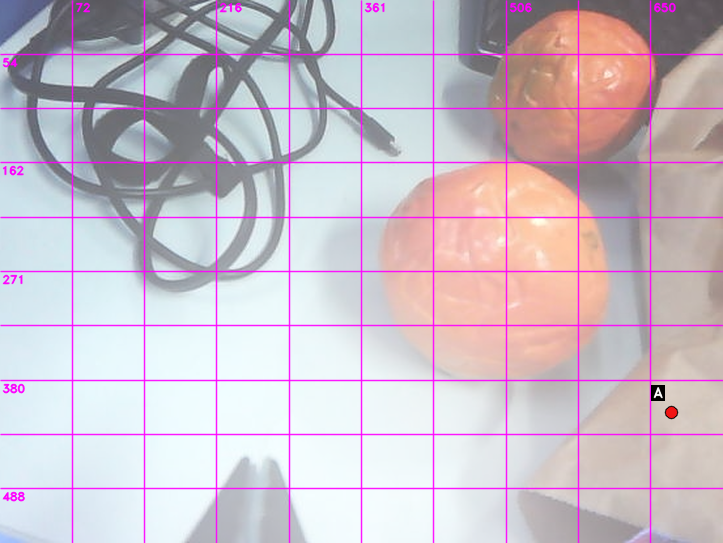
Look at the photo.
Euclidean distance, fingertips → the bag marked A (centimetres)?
13 cm.
